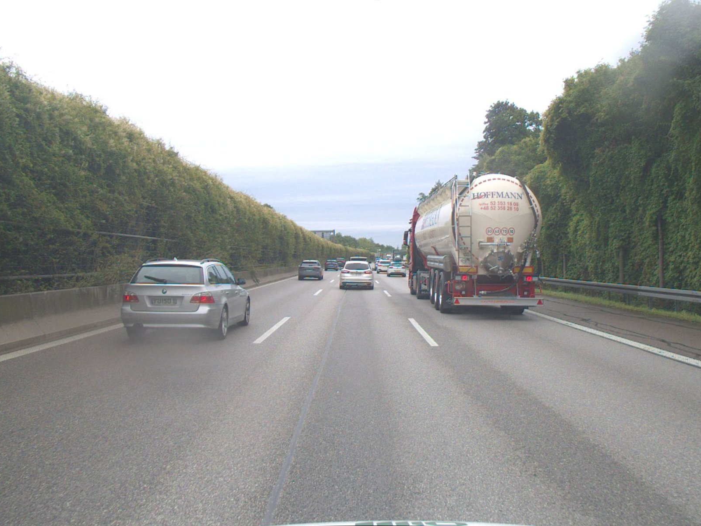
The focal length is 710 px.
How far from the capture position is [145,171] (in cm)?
2108

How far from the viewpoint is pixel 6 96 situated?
1271cm

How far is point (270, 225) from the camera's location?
1924 inches

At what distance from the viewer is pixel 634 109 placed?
2804cm

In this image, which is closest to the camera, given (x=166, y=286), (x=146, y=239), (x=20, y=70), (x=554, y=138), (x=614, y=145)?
(x=166, y=286)

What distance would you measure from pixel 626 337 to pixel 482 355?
4.65 meters

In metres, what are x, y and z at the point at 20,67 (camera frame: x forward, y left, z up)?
(13.67, 6.28, 3.55)

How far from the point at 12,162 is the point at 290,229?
50833mm

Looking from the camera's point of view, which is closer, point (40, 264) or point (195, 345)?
point (195, 345)

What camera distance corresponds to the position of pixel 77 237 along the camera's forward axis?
1611 centimetres

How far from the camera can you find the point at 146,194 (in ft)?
69.0

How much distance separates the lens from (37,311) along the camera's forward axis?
43.5 ft

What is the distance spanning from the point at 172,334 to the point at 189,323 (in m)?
0.30

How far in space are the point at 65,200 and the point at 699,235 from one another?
749 inches

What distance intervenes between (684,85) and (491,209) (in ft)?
24.8

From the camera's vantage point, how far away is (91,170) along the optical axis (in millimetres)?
17219

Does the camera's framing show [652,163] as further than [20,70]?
Yes

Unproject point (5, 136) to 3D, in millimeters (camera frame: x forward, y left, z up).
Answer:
(12536, 6004, 2107)

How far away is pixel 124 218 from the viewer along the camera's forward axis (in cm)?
1967

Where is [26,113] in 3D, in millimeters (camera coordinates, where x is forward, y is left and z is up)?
(13292, 6005, 2633)

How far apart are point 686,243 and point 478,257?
10729 mm

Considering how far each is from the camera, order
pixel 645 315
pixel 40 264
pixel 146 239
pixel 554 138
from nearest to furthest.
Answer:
pixel 40 264, pixel 645 315, pixel 146 239, pixel 554 138
